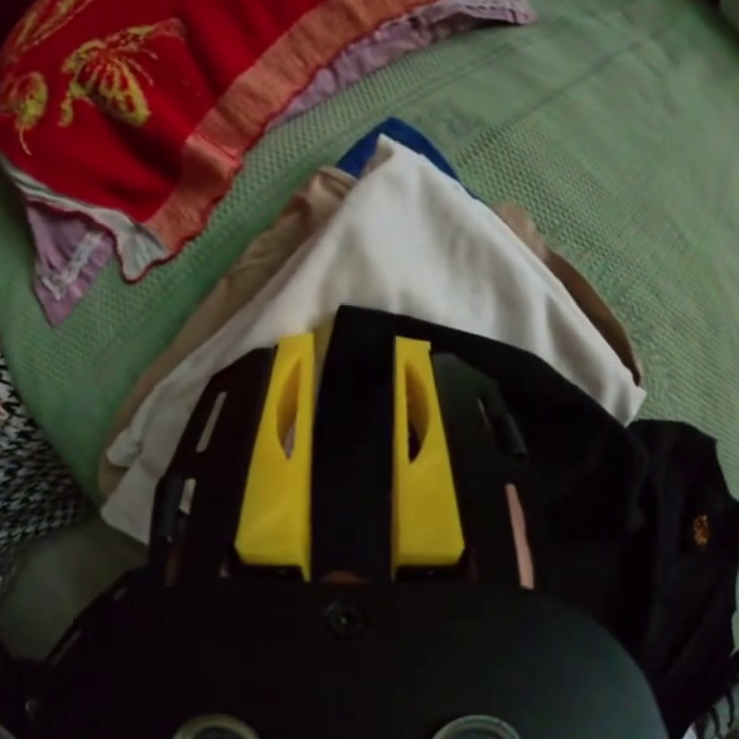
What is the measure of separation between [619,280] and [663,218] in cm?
12.8

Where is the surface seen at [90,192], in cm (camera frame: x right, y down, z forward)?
(-25.8, -16.1, 23.9)

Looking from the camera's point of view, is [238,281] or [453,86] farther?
[453,86]

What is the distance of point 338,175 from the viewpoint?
0.745ft

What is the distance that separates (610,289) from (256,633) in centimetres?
39.0

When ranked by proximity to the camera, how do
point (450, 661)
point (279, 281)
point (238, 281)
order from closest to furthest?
1. point (450, 661)
2. point (279, 281)
3. point (238, 281)

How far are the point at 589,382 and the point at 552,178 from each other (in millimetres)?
230

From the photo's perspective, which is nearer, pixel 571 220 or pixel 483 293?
pixel 483 293

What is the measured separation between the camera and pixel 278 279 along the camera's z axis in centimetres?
19.0

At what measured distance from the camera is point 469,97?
0.31m

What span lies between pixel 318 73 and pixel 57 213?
296 mm

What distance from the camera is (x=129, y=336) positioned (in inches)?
11.18

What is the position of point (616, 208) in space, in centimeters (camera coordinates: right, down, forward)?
(27.5, -17.4, 31.1)

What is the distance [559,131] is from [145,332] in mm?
484

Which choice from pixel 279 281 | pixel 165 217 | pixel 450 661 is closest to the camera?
pixel 450 661

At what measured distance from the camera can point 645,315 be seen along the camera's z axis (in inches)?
12.02

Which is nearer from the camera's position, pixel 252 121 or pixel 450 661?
pixel 450 661

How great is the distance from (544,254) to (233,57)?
32.4cm

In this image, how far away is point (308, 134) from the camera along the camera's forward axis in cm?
30.1

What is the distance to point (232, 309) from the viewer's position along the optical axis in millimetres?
231

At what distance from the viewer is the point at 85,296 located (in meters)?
0.28

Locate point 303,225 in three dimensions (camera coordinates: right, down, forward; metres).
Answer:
(-0.046, -0.100, 0.231)

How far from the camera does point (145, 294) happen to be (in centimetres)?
28.5
